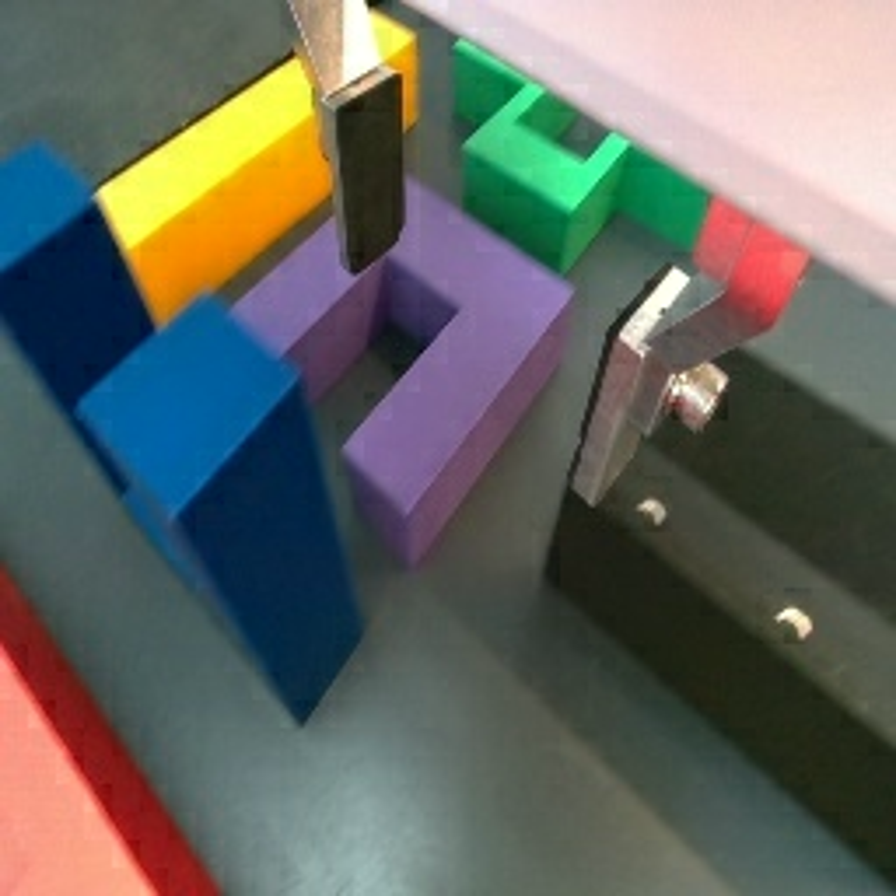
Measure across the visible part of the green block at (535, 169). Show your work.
Real size: about 7.0 cm
Edge pixels: (478, 131), (606, 216)
Size in the image = sqrt((606 - 478)^2 + (216 - 131)^2) = 154 px
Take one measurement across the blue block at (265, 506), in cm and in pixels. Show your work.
Real size: about 9.4 cm
Edge pixels: (140, 351), (360, 623)
Size in the image = sqrt((360 - 140)^2 + (623 - 351)^2) = 350 px
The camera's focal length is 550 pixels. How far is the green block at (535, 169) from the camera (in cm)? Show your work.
Distance from the camera = focal length * real size / size in the image = 550 * 7.0 / 154 = 25.0 cm
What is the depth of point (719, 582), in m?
0.14
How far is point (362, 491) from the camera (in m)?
0.19
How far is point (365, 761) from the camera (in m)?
0.17
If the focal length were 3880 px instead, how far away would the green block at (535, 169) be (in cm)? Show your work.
Distance from the camera = focal length * real size / size in the image = 3880 * 7.0 / 154 = 176.4 cm
